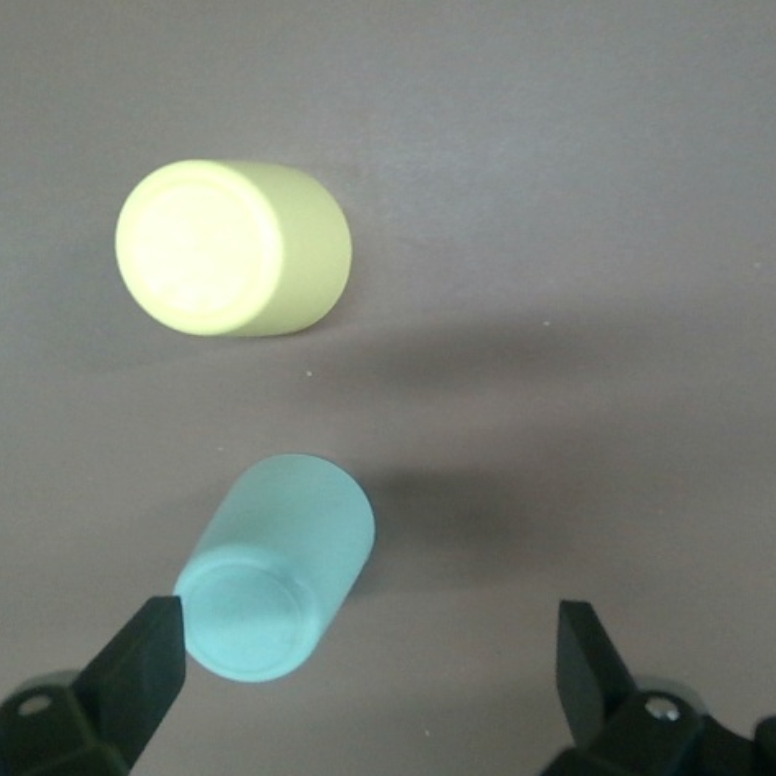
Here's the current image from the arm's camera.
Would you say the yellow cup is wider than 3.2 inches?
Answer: Nope
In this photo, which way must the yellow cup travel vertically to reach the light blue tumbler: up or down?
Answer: Down
